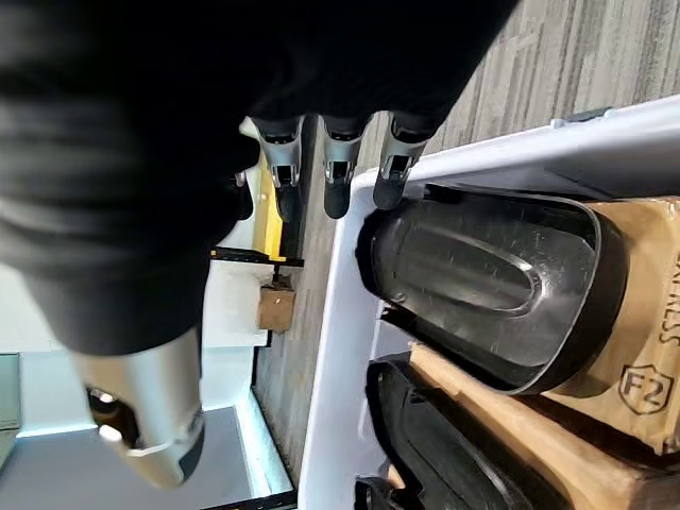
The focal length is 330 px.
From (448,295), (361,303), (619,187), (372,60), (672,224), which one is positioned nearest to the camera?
(372,60)

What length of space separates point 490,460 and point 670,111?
24.9 centimetres

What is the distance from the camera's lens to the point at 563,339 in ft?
0.645

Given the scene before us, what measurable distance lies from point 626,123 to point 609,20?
0.675 meters

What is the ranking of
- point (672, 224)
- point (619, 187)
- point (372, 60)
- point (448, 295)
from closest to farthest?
1. point (372, 60)
2. point (672, 224)
3. point (619, 187)
4. point (448, 295)

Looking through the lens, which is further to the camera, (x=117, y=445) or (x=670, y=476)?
(x=670, y=476)

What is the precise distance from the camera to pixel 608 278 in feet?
0.602

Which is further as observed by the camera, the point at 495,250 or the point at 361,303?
the point at 361,303

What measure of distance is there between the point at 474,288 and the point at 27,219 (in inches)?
10.56

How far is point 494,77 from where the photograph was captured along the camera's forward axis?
0.790 metres

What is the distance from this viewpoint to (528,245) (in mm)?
228

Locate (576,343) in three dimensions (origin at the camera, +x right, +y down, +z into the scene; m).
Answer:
(0.145, 0.041, 0.193)

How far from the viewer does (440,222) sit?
302 mm

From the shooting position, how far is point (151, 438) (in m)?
0.076

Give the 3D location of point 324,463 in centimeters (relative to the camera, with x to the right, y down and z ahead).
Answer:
(0.2, 29.2, 51.1)

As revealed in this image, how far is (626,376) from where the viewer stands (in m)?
0.185

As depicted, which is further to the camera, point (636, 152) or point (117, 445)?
point (636, 152)

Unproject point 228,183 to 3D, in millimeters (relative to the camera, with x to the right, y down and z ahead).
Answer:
(-18, -16, 63)

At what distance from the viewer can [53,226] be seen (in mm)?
51

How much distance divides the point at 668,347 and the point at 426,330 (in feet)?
0.518

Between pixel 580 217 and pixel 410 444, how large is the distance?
27.6 cm

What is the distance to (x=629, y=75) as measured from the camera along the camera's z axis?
56.4 cm

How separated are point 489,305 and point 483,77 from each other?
0.800m
